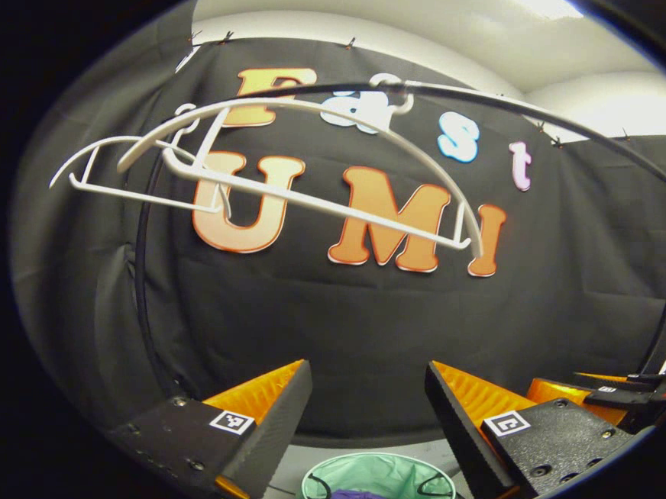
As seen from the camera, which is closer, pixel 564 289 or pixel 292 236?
pixel 292 236

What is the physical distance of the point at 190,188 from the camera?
0.598 m

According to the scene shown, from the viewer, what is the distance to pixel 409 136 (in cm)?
69.6

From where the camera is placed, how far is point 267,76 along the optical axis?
58.7 centimetres

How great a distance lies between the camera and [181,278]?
0.632m

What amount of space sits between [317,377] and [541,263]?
3.600 feet

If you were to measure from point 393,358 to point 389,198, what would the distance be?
23.44 inches

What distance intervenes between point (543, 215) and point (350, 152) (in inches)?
36.78

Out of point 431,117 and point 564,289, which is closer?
point 431,117

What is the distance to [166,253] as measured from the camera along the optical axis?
2.015ft

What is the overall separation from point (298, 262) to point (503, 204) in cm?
79.5

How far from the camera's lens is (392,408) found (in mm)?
759

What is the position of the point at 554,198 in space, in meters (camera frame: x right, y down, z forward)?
(1.091, -0.301, 0.820)

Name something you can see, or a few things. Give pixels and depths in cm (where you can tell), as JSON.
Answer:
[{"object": "black rail", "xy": [541, 114], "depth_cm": 15.4}, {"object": "pale green laundry hamper", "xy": [412, 477]}]

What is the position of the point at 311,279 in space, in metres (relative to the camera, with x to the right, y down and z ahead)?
(-0.060, 0.095, 0.674)

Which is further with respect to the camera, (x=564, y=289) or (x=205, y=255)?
(x=564, y=289)

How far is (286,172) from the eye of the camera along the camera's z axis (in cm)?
62.3

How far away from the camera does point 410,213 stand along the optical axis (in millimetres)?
698
